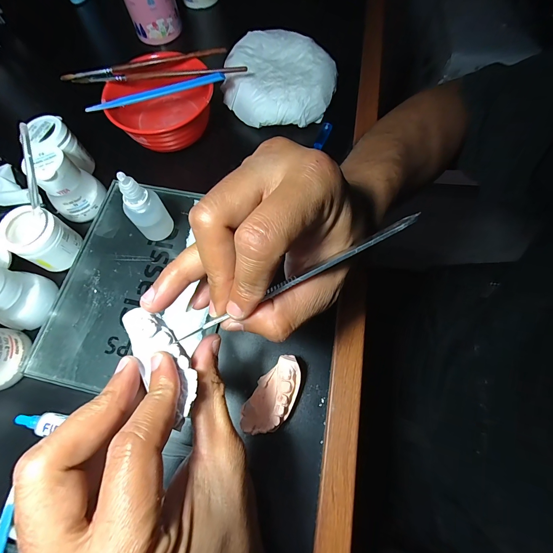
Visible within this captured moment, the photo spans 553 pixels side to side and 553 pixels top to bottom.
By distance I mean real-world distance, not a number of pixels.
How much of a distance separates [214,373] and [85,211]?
0.770 feet

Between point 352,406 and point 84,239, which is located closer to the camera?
point 352,406

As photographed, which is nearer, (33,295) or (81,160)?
(33,295)

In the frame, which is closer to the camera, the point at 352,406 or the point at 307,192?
the point at 307,192

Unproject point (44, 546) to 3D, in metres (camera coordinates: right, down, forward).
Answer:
(-0.078, 0.091, 0.097)

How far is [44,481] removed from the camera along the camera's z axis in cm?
10.1

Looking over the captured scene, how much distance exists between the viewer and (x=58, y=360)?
0.243 m

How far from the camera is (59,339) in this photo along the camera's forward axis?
0.250m

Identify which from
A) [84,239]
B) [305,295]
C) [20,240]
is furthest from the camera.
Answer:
[84,239]

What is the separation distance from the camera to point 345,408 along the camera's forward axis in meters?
0.231

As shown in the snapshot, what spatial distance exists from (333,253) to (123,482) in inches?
5.14

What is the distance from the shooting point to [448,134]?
0.275 metres

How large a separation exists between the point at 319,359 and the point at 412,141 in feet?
0.635

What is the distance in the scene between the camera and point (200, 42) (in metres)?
0.462

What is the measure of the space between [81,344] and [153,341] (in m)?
0.146

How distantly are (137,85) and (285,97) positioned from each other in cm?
15.3

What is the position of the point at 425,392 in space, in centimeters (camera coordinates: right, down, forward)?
(20.7, 16.2, 42.0)

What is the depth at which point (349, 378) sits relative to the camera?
23.9 cm

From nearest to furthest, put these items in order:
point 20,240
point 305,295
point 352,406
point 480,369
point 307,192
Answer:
point 307,192
point 305,295
point 352,406
point 20,240
point 480,369

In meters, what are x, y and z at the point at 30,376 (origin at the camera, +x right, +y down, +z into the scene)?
(-0.204, 0.083, 0.238)

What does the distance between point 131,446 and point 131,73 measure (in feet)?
1.128

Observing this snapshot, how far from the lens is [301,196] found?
12.2 centimetres

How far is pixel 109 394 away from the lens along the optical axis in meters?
0.127
